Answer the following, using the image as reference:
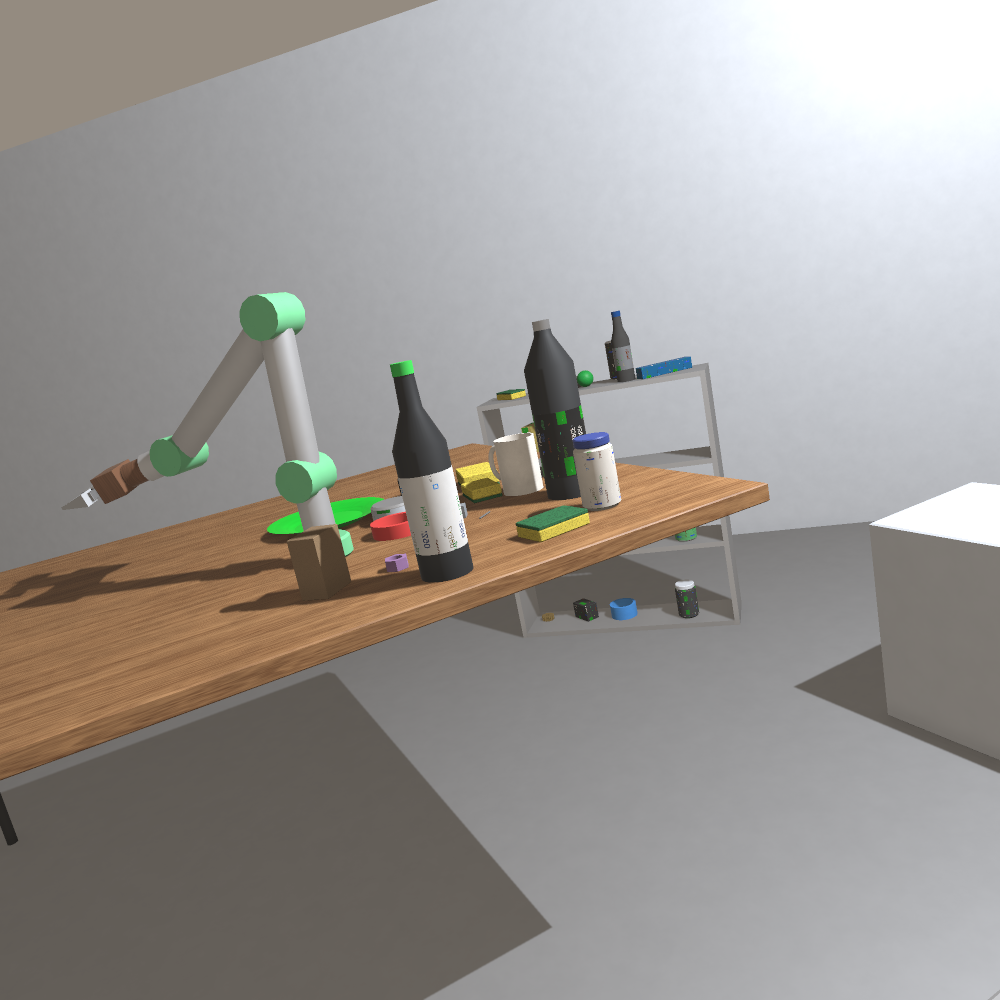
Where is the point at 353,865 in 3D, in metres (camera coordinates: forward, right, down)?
(1.943, -0.347, 0.866)

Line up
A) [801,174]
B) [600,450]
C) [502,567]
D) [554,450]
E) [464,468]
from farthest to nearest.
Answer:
[801,174] → [464,468] → [554,450] → [600,450] → [502,567]

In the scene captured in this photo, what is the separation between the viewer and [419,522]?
1.113 m

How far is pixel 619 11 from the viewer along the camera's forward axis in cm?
330.1

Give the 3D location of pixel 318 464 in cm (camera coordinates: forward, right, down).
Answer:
(133.5, -29.5, -5.8)

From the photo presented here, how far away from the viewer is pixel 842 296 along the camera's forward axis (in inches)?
131.79

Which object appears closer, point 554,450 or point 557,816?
point 554,450

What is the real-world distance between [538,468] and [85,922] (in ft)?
5.041

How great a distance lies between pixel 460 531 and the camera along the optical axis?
1131mm

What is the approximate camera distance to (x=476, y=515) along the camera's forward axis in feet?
4.794

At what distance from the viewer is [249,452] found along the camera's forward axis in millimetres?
4389

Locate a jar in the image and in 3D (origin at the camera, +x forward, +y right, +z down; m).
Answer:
[596,471], at (1.307, 0.154, -0.045)

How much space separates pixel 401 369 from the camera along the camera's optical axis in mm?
1085

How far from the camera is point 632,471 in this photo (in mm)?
1556

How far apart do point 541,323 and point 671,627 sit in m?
1.745

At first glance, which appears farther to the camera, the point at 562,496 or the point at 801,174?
the point at 801,174

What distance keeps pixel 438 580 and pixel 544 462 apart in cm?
40.1

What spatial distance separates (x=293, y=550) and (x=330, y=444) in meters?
3.157

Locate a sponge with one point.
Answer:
(481,490)
